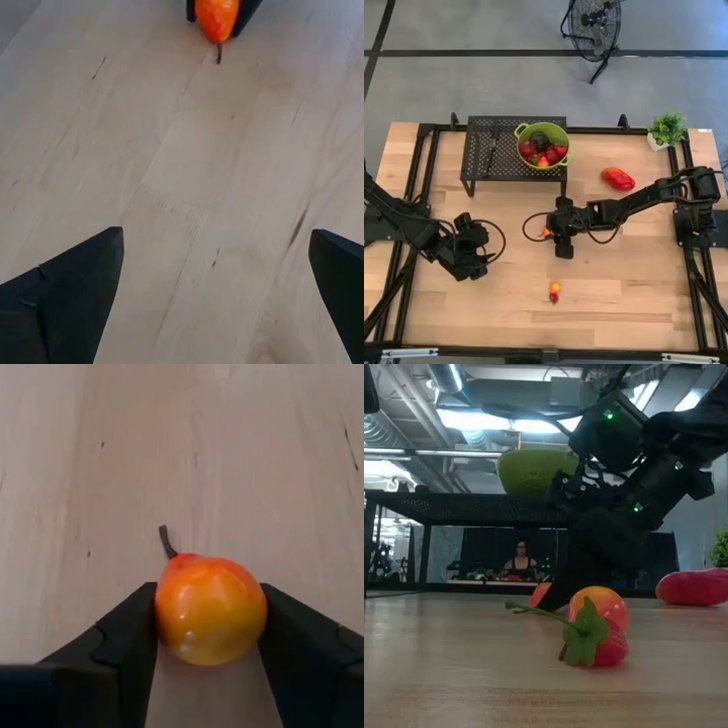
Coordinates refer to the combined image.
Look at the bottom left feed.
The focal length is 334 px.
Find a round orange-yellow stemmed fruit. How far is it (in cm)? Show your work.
Location: (210, 610)
Edges: (157, 584), (259, 637)
Span in pixels = √((259 - 157)² + (637 - 584)²) = 115 px
Actual span ≈ 3.1 cm
Distance = focal length × actual span / span in pixels = 334 × 3.1 / 115 = 9.0 cm
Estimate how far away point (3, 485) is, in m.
0.13
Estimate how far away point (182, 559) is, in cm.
10.6
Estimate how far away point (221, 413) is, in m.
0.14
